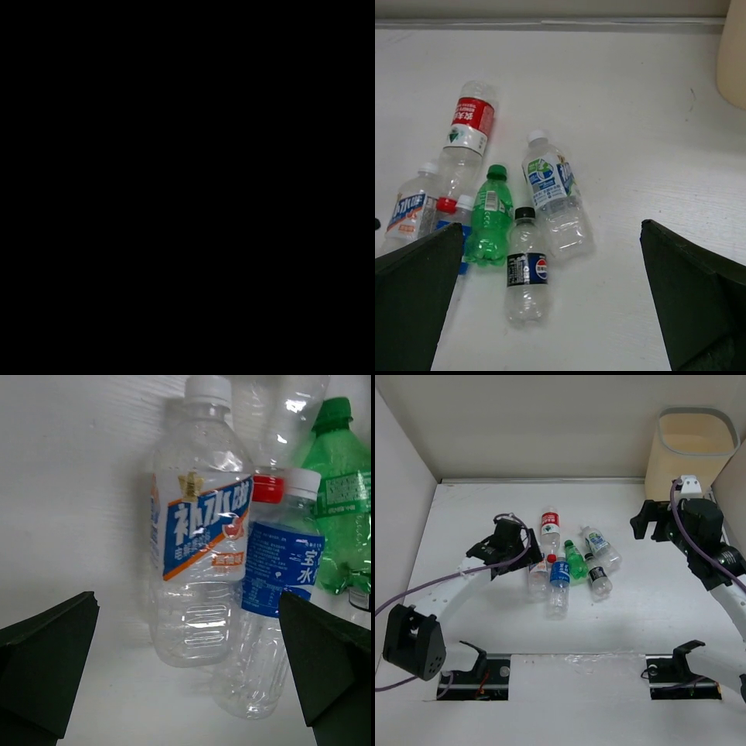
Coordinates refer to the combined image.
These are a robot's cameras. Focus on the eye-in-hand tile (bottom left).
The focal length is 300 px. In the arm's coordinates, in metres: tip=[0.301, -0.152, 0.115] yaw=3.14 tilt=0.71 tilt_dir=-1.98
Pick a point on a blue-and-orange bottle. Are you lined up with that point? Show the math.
Blue-and-orange bottle: at (200, 529)
Going straight down, the gripper lands at: (163, 570)
Offset right in the picture ~ 0.023 m
Offset up in the picture ~ 0.027 m
Picture right, in the arm's axes = (cos(yaw), sin(yaw)) = (cos(3.14), sin(3.14)) = (-1.000, 0.002)
Picture up, in the arm's axes = (-sin(yaw), cos(yaw)) = (-0.002, -1.000)
Move = offset right * picture right + offset up * picture up = 0.023 * (-1.000, 0.002) + 0.027 * (-0.002, -1.000) = (-0.023, -0.027) m
New position = tip + move = (0.301, -0.152) + (-0.023, -0.027) = (0.278, -0.179) m
Length of the move = sqrt((-0.023)**2 + (-0.027)**2) = 0.035 m
Lined up (within 0.02 m)? 0.035 >= 0.02, so no
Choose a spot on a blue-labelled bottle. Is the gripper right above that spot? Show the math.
Blue-labelled bottle: at (281, 576)
Going straight down, the gripper lands at: (163, 570)
Offset right in the picture ~ 0.088 m
Offset up in the picture ~ -0.012 m
Picture right, in the arm's axes = (cos(yaw), sin(yaw)) = (cos(3.14), sin(3.14)) = (-1.000, 0.002)
Picture up, in the arm's axes = (-sin(yaw), cos(yaw)) = (-0.002, -1.000)
Move = offset right * picture right + offset up * picture up = 0.088 * (-1.000, 0.002) + (-0.012) * (-0.002, -1.000) = (-0.088, 0.012) m
New position = tip + move = (0.301, -0.152) + (-0.088, 0.012) = (0.213, -0.140) m
Length of the move = sqrt((-0.088)**2 + 0.012**2) = 0.089 m
Lined up (within 0.02 m)? 0.089 >= 0.02, so no
